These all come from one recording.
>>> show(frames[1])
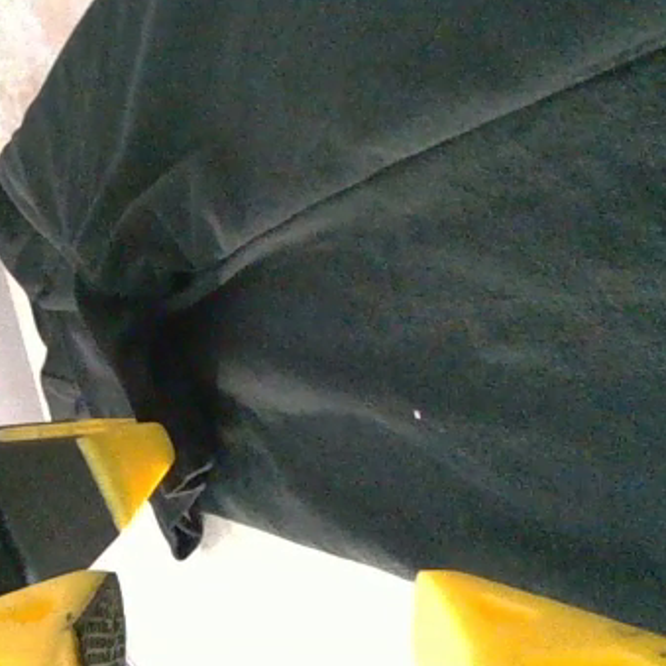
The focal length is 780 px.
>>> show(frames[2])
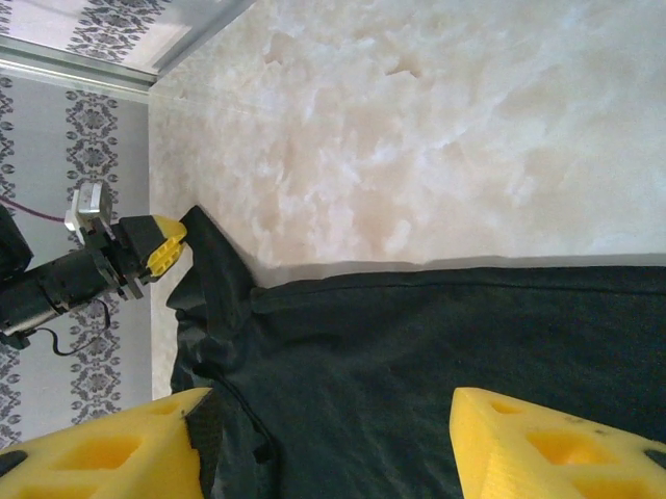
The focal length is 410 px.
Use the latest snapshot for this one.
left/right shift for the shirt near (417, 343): 5.1 centimeters to the right
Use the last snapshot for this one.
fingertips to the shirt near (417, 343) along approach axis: 12.9 centimeters
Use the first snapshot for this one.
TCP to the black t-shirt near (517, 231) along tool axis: 9.1 centimeters
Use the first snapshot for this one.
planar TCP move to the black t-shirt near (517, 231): 5.6 centimeters to the right and 1.6 centimeters up
